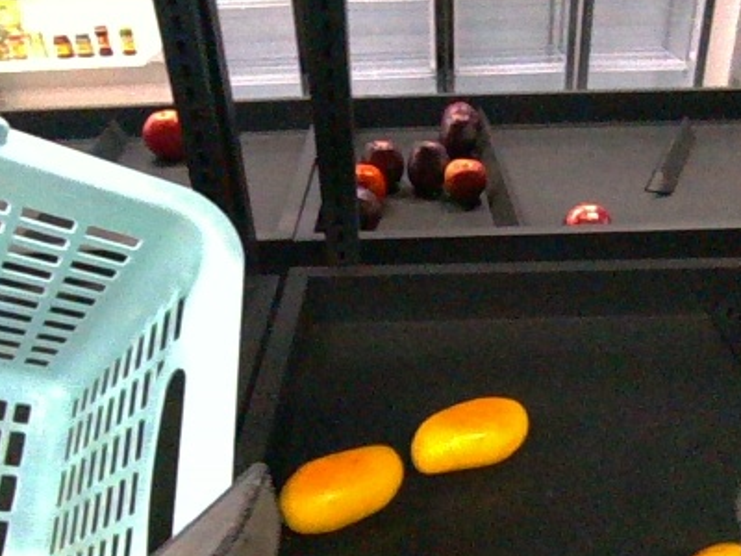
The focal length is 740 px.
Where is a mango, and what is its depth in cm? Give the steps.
Pixel: (475, 434)
Opposite edges: (411, 446), (529, 422)
Size in the image = sqrt((529 - 411)^2 + (446 - 422)^2) = 120 px
Physical size ≈ 11.6 cm
Depth = focal length * physical size / size in the image = 740 * 11.6 / 120 = 71.5 cm
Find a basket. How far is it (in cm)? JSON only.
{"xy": [43, 295], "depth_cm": 40.5}
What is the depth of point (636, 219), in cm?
110.2
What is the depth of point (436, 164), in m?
1.163
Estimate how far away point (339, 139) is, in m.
0.855
